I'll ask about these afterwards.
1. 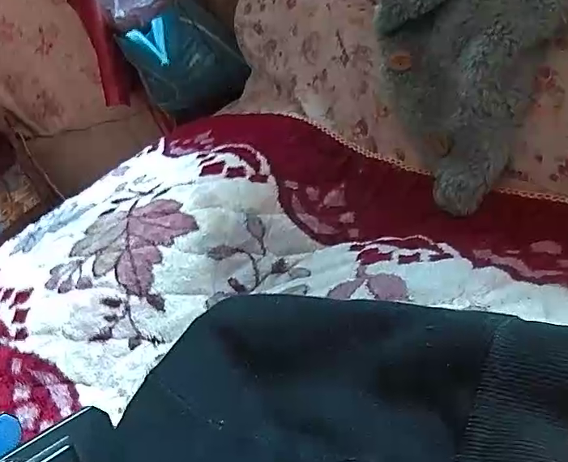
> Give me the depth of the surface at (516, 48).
406 millimetres
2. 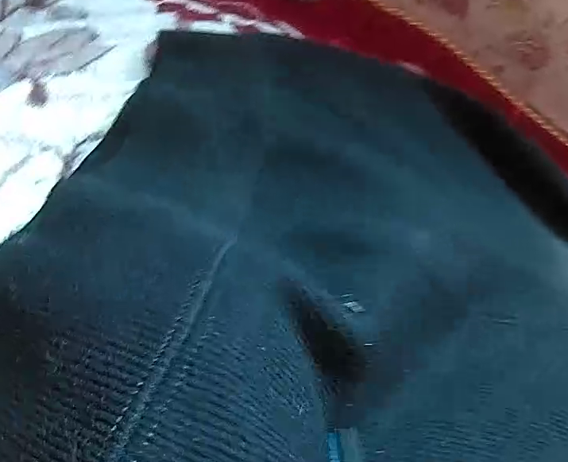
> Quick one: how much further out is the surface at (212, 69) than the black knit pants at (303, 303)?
87 millimetres
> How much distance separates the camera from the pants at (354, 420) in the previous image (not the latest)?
202 millimetres
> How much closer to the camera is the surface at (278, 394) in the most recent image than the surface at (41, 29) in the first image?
1193 millimetres
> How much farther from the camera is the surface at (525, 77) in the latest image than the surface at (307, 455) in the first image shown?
165 millimetres
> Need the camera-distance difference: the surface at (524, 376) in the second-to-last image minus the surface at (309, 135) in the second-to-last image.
-473 millimetres
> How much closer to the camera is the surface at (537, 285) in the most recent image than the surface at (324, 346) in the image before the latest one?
66 millimetres
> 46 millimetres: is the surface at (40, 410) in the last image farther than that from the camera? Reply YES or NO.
YES
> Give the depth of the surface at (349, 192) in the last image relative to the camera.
164 millimetres
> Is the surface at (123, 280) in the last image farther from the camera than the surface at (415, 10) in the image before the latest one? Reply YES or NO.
NO
